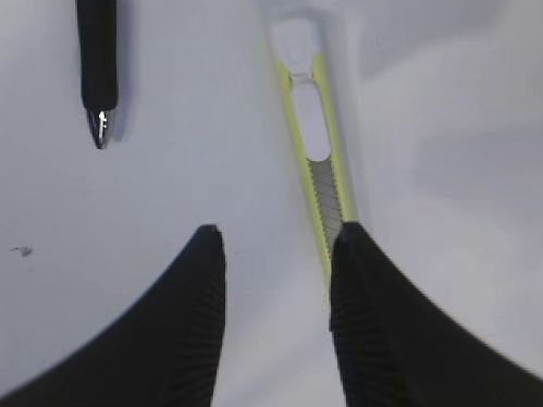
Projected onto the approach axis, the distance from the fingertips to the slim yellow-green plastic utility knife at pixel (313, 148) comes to 5.4 cm.
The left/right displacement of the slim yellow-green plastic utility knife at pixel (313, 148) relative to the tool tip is 1.3 cm right.
